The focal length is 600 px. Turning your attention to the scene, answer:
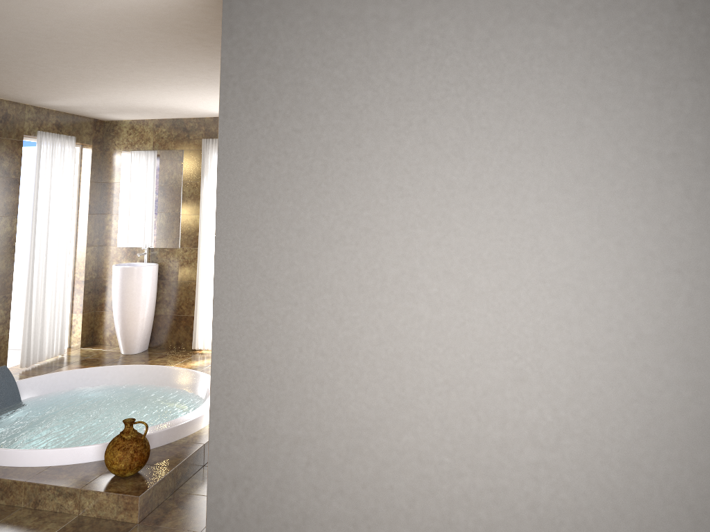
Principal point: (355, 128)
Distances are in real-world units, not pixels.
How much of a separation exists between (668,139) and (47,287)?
586cm

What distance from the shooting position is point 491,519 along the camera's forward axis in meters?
1.99

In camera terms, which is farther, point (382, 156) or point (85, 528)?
point (85, 528)

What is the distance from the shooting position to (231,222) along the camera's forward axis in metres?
2.34

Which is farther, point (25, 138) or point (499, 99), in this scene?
point (25, 138)

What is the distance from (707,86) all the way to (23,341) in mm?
5992

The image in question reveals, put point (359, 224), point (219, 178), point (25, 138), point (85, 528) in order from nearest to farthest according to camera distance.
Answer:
point (359, 224) < point (219, 178) < point (85, 528) < point (25, 138)

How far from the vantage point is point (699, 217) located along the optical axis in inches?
77.0

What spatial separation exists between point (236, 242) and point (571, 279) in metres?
1.23

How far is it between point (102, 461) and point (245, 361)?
1762mm

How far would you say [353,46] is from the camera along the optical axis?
2.31 m

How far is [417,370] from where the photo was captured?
82.9 inches

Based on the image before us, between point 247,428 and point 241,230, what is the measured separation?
0.73 meters

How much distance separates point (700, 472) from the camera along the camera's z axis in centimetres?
187

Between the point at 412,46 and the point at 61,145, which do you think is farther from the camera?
the point at 61,145

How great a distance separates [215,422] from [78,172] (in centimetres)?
516

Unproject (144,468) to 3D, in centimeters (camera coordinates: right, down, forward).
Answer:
(-114, 185, 325)

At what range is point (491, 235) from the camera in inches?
82.8

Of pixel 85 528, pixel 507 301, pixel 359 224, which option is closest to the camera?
pixel 507 301

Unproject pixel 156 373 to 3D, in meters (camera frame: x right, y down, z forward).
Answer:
(-1.64, 2.02, 4.94)

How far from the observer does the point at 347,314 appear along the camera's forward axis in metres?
2.19

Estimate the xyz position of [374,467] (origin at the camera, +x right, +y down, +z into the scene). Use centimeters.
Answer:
(7, 119, 210)

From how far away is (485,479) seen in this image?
2.01m
